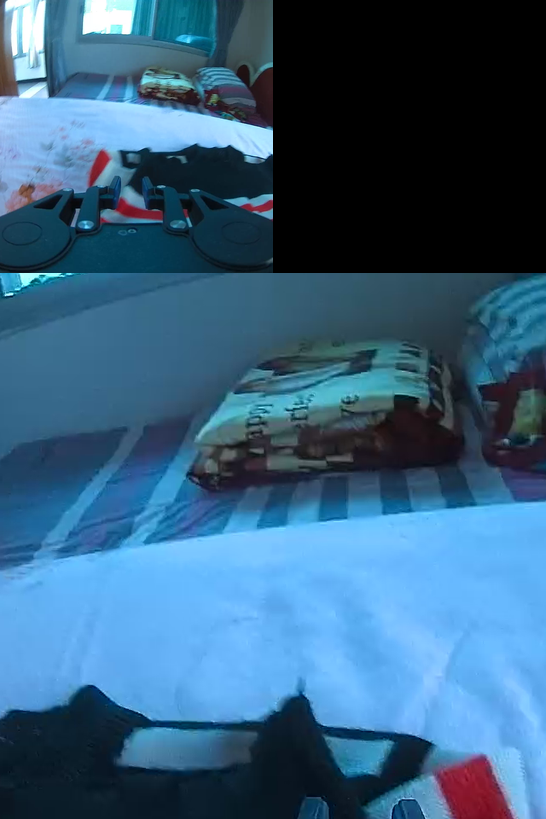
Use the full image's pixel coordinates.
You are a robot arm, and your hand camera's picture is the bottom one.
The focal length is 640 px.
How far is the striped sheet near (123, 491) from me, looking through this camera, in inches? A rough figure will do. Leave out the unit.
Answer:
53
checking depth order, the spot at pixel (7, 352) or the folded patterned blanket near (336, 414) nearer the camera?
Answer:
folded patterned blanket near (336, 414)
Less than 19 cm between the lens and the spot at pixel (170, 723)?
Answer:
no
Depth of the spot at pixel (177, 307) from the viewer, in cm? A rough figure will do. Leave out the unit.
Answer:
170
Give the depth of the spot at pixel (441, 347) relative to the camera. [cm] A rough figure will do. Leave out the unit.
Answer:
168
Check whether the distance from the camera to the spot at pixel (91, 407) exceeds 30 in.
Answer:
yes
